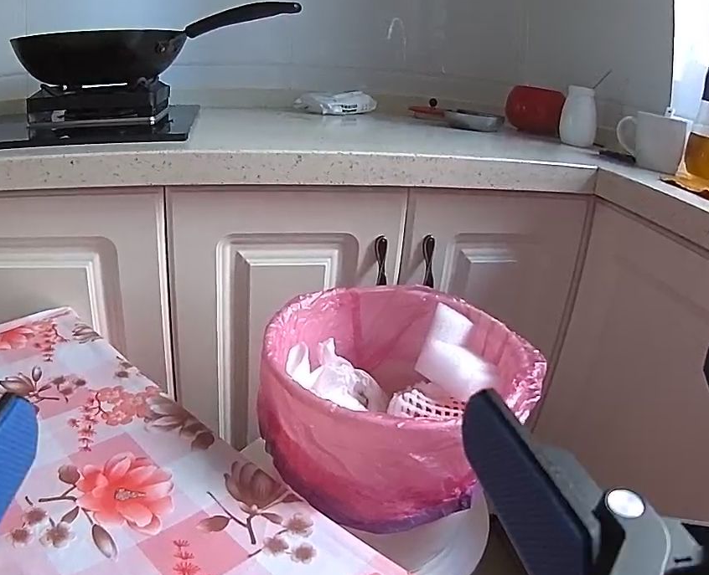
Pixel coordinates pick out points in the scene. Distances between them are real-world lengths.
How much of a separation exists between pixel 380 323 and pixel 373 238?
12.9 centimetres

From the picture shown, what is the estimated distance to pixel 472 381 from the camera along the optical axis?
0.449m

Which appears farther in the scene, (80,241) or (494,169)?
(494,169)

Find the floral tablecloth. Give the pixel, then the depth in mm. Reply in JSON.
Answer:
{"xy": [102, 540], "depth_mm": 290}

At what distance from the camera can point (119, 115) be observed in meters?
0.684

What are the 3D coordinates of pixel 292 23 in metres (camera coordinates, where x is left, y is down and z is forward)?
(0.116, -0.570, 1.008)

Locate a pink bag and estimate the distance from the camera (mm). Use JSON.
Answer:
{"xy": [362, 456], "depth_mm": 356}

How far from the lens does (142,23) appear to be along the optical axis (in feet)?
3.029

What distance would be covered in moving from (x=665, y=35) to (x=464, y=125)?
43.1cm

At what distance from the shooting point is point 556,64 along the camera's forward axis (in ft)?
3.453

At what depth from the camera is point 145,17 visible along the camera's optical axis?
36.16 inches

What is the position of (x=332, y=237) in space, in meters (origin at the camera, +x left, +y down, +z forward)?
(0.027, -0.061, 0.632)

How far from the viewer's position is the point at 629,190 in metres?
0.596

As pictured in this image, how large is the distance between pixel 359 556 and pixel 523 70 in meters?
1.199

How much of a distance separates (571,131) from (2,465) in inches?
37.83

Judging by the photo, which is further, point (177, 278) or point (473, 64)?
point (473, 64)

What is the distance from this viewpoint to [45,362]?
46.4 cm

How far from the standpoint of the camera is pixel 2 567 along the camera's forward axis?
9.58 inches

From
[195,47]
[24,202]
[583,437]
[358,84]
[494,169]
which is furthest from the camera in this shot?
[358,84]
